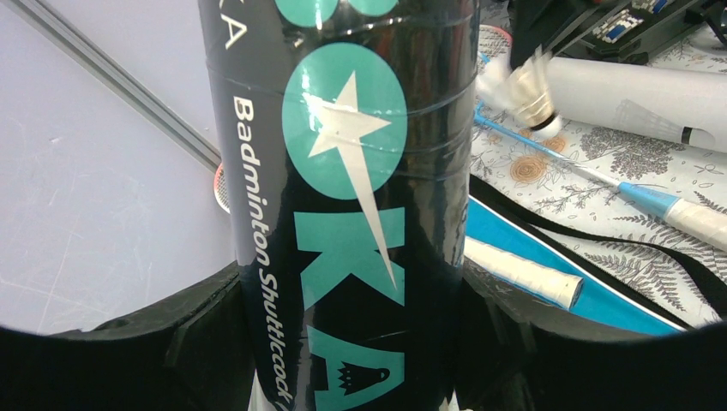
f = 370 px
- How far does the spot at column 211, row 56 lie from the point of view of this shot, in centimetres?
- 7.3 centimetres.
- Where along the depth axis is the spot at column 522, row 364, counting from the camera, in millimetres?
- 70 millimetres.
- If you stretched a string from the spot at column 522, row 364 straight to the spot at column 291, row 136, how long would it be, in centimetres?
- 6.2 centimetres.
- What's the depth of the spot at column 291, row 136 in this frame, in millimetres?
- 70 millimetres.
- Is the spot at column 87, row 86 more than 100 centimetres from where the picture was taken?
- No.
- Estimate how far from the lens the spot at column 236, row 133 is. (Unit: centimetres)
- 7.5 centimetres.
